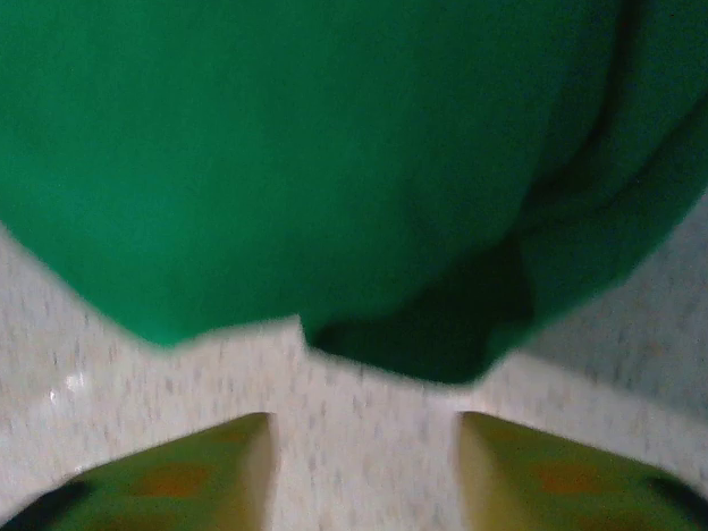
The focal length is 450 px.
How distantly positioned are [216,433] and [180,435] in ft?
0.345

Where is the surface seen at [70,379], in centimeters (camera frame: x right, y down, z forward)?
(-12.3, 4.9, 19.1)

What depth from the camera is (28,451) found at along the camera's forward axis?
0.219 metres

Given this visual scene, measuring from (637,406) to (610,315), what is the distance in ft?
0.075

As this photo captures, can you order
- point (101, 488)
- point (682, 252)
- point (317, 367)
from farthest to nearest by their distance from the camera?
1. point (317, 367)
2. point (682, 252)
3. point (101, 488)

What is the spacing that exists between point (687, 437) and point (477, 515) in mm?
60

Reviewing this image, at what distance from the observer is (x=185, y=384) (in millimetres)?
162

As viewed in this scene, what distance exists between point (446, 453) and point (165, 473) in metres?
0.081

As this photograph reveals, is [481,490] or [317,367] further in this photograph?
[317,367]

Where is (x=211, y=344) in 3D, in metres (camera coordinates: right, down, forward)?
(-0.049, 0.027, 0.152)

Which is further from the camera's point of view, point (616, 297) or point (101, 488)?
point (616, 297)

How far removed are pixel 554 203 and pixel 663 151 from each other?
19 mm

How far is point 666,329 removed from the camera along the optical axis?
96 millimetres

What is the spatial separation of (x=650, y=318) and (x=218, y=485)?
0.308 feet

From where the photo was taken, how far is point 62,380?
0.194 m

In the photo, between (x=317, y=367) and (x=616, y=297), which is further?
(x=317, y=367)

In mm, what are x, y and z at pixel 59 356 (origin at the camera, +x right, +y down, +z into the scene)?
(-127, 40, 191)

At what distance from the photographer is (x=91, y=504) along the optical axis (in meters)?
0.058

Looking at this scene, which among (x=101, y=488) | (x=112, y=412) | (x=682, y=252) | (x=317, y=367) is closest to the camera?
(x=101, y=488)

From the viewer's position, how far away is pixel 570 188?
0.076 metres

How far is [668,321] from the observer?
96 mm

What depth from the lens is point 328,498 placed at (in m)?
0.147

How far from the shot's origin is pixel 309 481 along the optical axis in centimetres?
14.8
